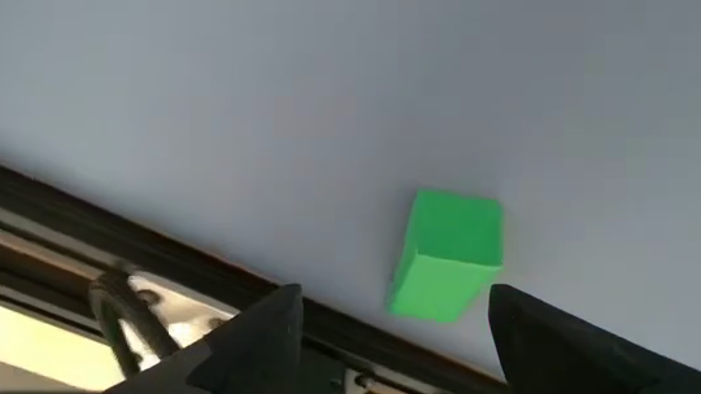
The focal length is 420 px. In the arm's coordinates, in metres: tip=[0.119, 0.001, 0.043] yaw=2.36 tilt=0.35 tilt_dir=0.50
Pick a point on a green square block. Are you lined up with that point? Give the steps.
Green square block: pixel (452, 255)
Where the gripper would land: (403, 187)
Offset right in the image ≈ 0.018 m
Offset up in the image ≈ -0.013 m
Image right, in the arm's axes = (cos(yaw), sin(yaw)) = (cos(2.36), sin(2.36)) = (-0.710, 0.704)
Image up, in the arm's axes = (-sin(yaw), cos(yaw)) = (-0.704, -0.710)
Move = offset right * image right + offset up * image up = 0.018 * (-0.710, 0.704) + (-0.013) * (-0.704, -0.710) = (-0.004, 0.022) m
Goal = tip + move = (0.119, 0.001) + (-0.004, 0.022) = (0.115, 0.023) m
Length of the move = sqrt((-0.004)^2 + 0.022^2) = 0.022 m
Lined up (within 0.02 m)? 0.022 >= 0.02, so no
